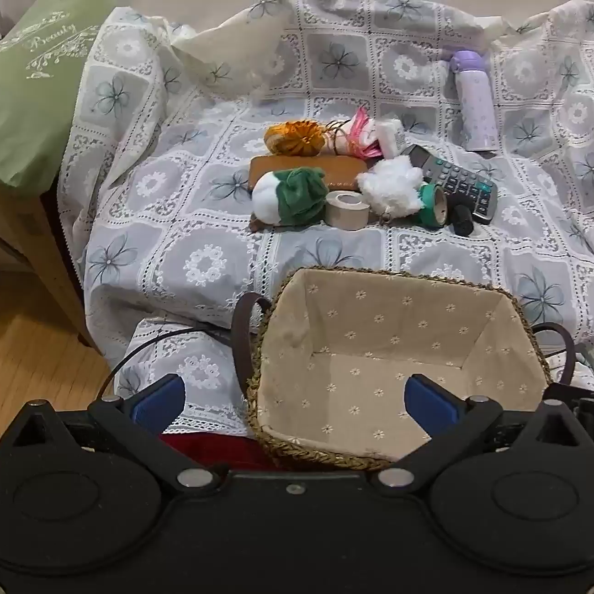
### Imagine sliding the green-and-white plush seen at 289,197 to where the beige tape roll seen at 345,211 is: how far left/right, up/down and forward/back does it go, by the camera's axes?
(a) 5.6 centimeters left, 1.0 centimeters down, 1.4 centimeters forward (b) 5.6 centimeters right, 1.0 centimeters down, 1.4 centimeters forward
b

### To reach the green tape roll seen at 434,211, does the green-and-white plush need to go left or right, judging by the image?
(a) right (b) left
a

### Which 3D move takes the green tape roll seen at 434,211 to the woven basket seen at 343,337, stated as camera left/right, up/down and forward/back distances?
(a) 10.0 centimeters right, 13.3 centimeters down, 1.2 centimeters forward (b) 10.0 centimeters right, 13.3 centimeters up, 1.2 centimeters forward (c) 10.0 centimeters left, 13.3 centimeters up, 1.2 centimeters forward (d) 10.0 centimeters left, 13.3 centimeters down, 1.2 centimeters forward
d

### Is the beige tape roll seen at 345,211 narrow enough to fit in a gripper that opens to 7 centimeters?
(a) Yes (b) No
a

